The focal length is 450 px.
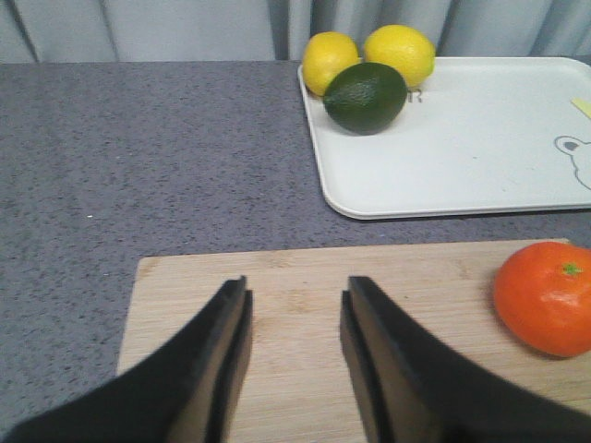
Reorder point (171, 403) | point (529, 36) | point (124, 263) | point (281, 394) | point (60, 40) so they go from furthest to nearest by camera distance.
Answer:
1. point (529, 36)
2. point (60, 40)
3. point (124, 263)
4. point (281, 394)
5. point (171, 403)

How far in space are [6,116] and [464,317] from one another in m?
0.466

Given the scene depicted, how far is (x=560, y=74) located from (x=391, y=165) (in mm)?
319

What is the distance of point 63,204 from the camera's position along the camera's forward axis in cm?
38.1

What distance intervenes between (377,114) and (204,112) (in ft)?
0.607

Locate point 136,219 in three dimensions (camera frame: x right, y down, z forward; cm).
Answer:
(-13.1, 1.5, 37.3)

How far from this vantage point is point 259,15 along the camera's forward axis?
53.7 cm

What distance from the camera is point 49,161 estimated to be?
0.418 meters

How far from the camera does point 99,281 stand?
330mm

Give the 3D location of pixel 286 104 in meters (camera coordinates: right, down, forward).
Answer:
(-0.011, -0.108, 0.507)

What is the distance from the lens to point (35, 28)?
1.662ft

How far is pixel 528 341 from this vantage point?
0.930 feet

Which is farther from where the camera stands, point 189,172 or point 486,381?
point 189,172

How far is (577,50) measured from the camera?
25.16 inches

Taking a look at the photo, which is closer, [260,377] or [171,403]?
[171,403]

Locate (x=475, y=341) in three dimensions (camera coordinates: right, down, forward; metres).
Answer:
(0.116, 0.091, 0.297)

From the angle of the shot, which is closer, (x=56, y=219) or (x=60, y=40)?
(x=56, y=219)

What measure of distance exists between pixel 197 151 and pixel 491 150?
0.295 meters

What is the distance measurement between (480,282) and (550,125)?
26.7 centimetres

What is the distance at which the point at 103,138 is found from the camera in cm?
44.6

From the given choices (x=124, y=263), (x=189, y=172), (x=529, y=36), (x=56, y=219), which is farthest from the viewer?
(x=529, y=36)

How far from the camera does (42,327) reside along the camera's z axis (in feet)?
0.989

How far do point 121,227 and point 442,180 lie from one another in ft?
0.941
